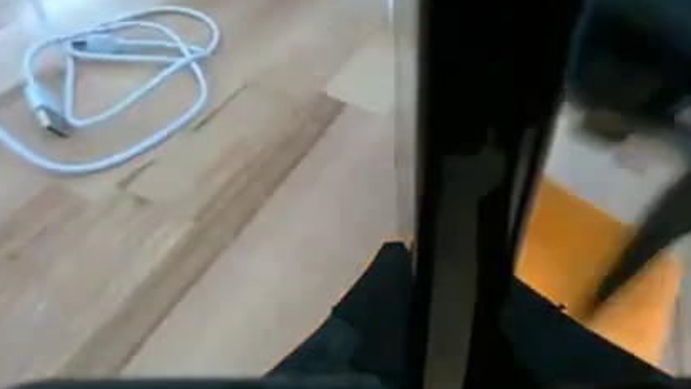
[INFO] estimated depth of the spot at pixel (468, 296): 0.07 m
[INFO] the spot at pixel (5, 306) depth estimate: 0.21 m
[INFO] deeper of the spot at pixel (42, 354) and the spot at pixel (90, 67): The spot at pixel (90, 67)
[INFO] spatial distance the spot at pixel (90, 67) to the spot at pixel (5, 306): 0.16 m
[INFO] range the spot at pixel (468, 296) to the spot at pixel (623, 359): 0.02 m
[INFO] range the spot at pixel (678, 17) to the spot at pixel (42, 354): 0.25 m
[INFO] depth reading for the spot at pixel (446, 294): 0.07 m
